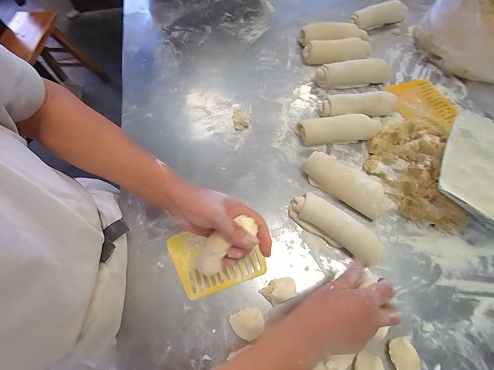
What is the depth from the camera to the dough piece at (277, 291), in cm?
41.4
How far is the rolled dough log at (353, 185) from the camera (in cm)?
48.0
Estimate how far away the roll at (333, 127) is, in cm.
53.2
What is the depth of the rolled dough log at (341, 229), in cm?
44.6
